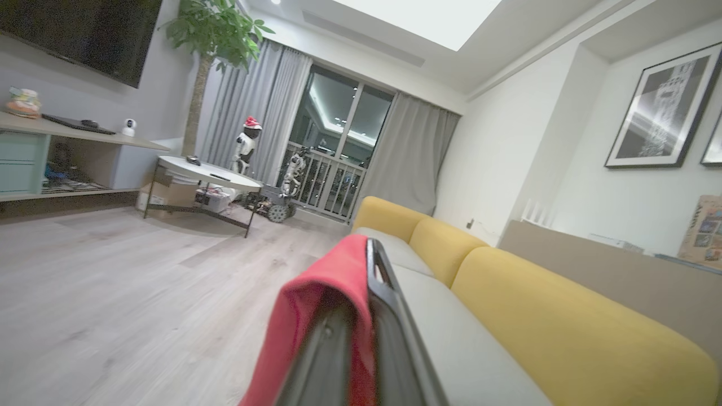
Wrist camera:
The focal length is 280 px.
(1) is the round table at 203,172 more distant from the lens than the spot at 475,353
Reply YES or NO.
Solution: YES
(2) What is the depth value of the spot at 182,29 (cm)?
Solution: The depth is 253.9 centimetres.
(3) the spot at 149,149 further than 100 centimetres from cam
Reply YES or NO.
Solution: YES
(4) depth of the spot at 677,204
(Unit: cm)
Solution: It's 127.6 centimetres away.
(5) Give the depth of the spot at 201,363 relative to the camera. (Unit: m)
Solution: It's 0.987 metres away.
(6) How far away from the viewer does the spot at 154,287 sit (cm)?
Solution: It's about 132.7 centimetres away.
